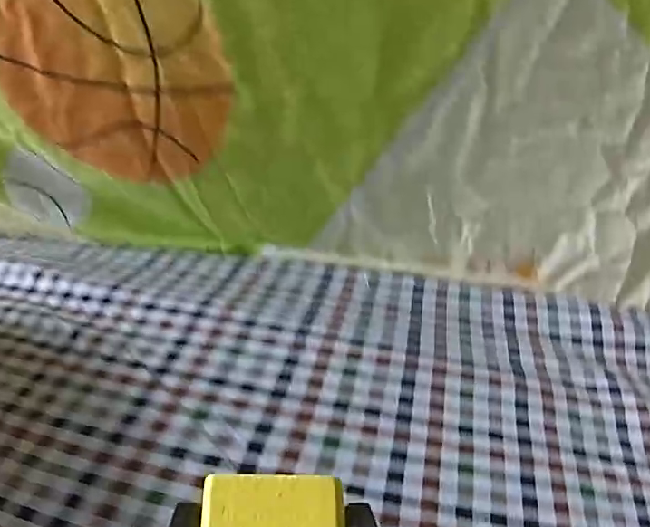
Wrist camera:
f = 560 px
<question>Can you tell how far point column 446, row 269 is from the camera (centimeters)?</question>
<answer>From the look of it, point column 446, row 269 is 35.8 cm from the camera.</answer>
<question>does point column 598, row 326 sit closer to the lens than point column 212, row 415 does
Return a boolean.</question>
<answer>False</answer>
<question>Point column 598, row 326 is how far from point column 137, row 145 (centimeters)?</question>
<answer>Measured in 3D, the distance from point column 137, row 145 to point column 598, row 326 is 29.8 cm.</answer>
<question>How far is point column 342, row 138 away from point column 446, row 269 (centimeters)?</question>
<answer>distance from point column 342, row 138 to point column 446, row 269 is roughly 11.0 cm</answer>
<question>Does the gap between the lens and point column 137, row 145 exceed 50 cm? Return a boolean.</question>
<answer>False</answer>
<question>Find the depth of point column 485, row 130. (Unit: centimeters)</question>
<answer>From the look of it, point column 485, row 130 is 30.4 cm from the camera.</answer>
<question>More than 10 cm between the camera and point column 76, row 51? Return a boolean.</question>
<answer>True</answer>
<question>What's the range from the camera to point column 342, row 138 (centimeters)?</question>
<answer>The camera sees point column 342, row 138 at a depth of 31.4 cm.</answer>
